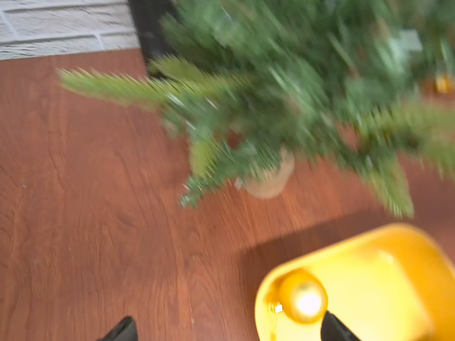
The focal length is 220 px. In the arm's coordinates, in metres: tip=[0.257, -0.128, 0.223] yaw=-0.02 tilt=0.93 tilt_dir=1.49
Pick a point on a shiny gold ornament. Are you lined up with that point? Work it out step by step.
Shiny gold ornament: pixel (304, 299)
Spot straight below the gripper: (216, 317)
Error right in the image ≈ 0.098 m
Error up in the image ≈ 0.017 m
Image right, in the arm's axes = (cos(yaw), sin(yaw)) = (cos(-0.02), sin(-0.02)) = (1.000, -0.020)
Image up, in the arm's axes = (-sin(yaw), cos(yaw)) = (0.020, 1.000)
Move = error right * image right + error up * image up = 0.098 * (1.000, -0.020) + 0.017 * (0.020, 1.000) = (0.098, 0.015) m
Target = tip + move = (0.257, -0.128) + (0.098, 0.015) = (0.355, -0.113) m
Length of the move = sqrt(0.098^2 + 0.015^2) = 0.099 m
Lined up (within 0.02 m)? 0.099 >= 0.02, so no
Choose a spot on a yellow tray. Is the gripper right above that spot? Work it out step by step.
Yellow tray: pixel (402, 297)
Spot straight below the gripper: (216, 317)
Error right in the image ≈ 0.253 m
Error up in the image ≈ 0.022 m
Image right, in the arm's axes = (cos(yaw), sin(yaw)) = (cos(-0.02), sin(-0.02)) = (1.000, -0.020)
Image up, in the arm's axes = (-sin(yaw), cos(yaw)) = (0.020, 1.000)
Move = error right * image right + error up * image up = 0.253 * (1.000, -0.020) + 0.022 * (0.020, 1.000) = (0.253, 0.017) m
Target = tip + move = (0.257, -0.128) + (0.253, 0.017) = (0.510, -0.111) m
Length of the move = sqrt(0.253^2 + 0.017^2) = 0.254 m
Lined up (within 0.02 m)? 0.254 >= 0.02, so no
